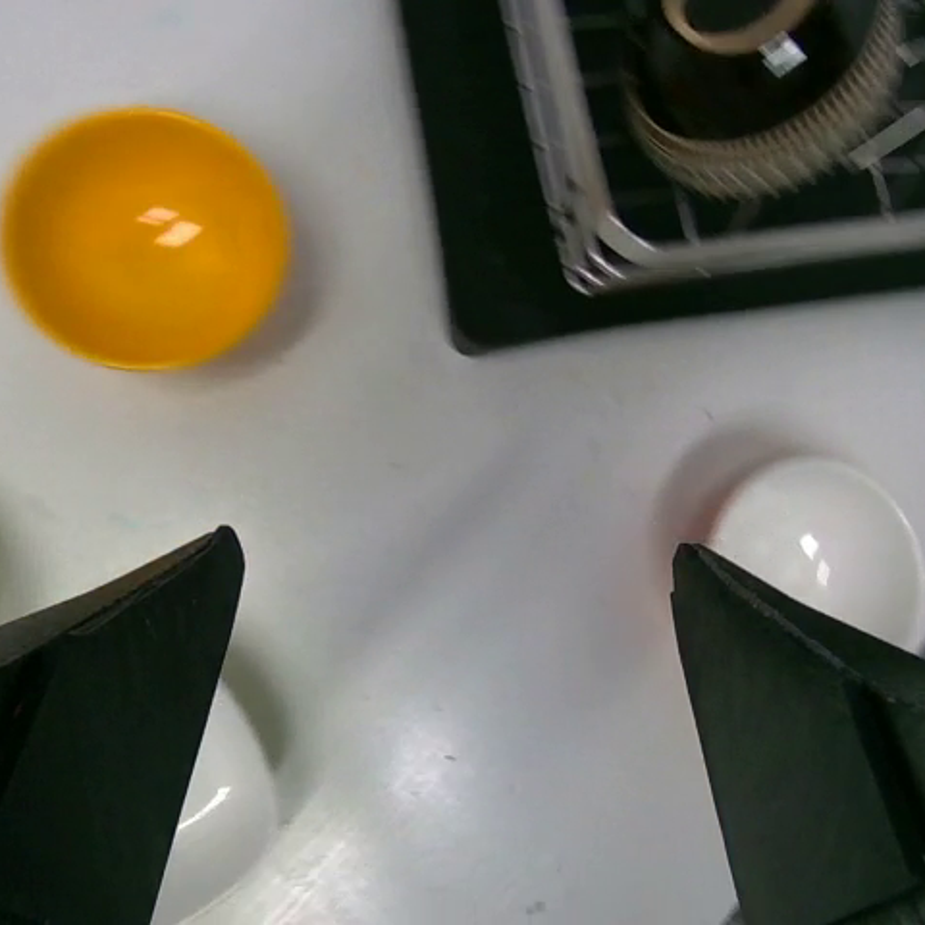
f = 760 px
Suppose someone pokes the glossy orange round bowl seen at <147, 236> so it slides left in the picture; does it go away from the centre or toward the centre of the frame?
Away from the centre.
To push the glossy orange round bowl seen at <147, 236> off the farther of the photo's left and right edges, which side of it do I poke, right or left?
Left.
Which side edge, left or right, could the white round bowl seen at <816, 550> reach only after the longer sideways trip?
Left.
